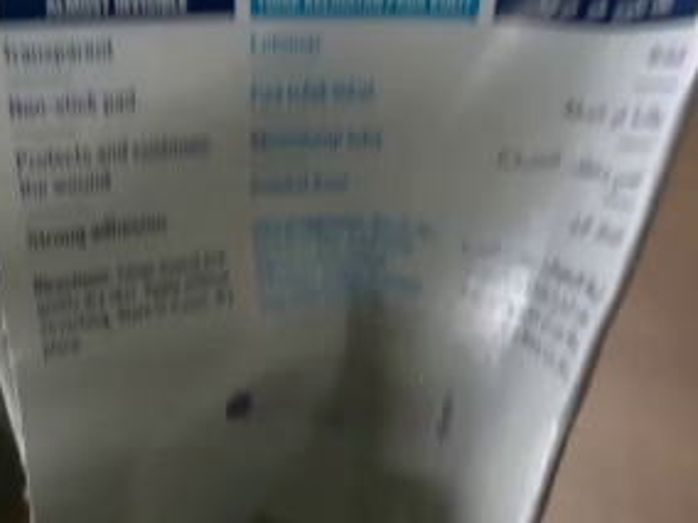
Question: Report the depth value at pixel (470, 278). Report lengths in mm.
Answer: 81 mm

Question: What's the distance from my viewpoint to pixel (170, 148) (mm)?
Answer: 73 mm

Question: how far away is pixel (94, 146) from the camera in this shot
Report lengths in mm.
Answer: 70 mm

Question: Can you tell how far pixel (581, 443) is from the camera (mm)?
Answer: 279 mm

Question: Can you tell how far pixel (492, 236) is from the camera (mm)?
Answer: 80 mm

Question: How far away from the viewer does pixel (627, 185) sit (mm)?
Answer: 73 mm

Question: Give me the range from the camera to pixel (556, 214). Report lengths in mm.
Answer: 77 mm

